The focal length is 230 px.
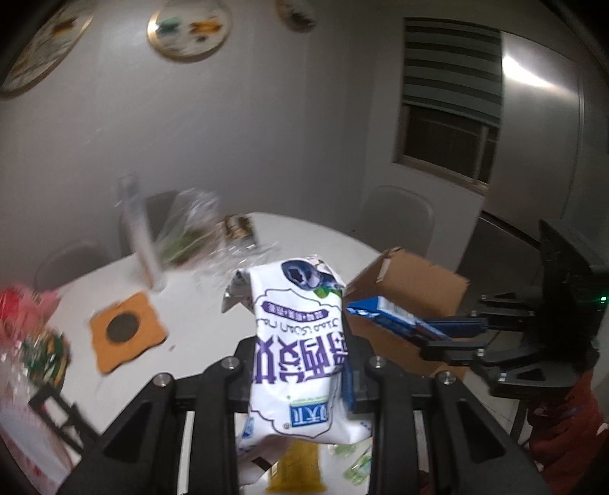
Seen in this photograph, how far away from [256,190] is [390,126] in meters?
1.260

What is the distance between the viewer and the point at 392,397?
6.1cm

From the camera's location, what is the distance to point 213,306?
1.577 feet

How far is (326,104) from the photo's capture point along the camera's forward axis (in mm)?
1348

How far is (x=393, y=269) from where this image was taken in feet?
1.273

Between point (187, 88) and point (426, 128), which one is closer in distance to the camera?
point (187, 88)

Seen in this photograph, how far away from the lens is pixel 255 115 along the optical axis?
107.9cm

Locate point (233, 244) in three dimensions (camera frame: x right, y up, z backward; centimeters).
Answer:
(-18.8, 3.4, -60.4)

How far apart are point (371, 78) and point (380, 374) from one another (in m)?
2.137

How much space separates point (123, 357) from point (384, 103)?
2.186 metres

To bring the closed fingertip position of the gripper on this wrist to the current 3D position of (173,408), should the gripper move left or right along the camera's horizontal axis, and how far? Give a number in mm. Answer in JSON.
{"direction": "left", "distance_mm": 44}

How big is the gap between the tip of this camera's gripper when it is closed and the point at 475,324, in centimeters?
15.8

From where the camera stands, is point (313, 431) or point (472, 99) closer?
point (313, 431)

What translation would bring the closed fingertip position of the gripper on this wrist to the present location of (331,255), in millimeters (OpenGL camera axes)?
(82, 41, -544)

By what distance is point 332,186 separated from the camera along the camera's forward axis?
1795 millimetres

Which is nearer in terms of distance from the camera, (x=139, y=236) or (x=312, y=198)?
(x=139, y=236)

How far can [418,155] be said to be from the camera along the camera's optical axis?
1659 millimetres

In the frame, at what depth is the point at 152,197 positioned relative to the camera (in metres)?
0.885

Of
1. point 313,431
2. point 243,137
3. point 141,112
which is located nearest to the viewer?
point 313,431

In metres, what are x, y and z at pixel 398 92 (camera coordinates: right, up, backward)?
(0.771, 1.335, -1.428)

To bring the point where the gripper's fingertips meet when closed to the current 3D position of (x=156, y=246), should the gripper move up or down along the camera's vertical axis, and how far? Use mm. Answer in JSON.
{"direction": "up", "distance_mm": 64}

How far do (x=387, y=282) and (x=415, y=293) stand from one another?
54 millimetres

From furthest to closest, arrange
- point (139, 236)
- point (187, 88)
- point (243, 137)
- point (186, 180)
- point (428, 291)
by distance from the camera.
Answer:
1. point (243, 137)
2. point (186, 180)
3. point (187, 88)
4. point (139, 236)
5. point (428, 291)

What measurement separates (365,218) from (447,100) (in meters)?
1.211

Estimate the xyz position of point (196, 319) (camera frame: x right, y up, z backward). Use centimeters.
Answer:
(-22.6, -13.0, -44.3)

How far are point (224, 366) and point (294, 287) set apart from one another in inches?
1.80

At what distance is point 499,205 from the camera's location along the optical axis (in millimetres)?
760
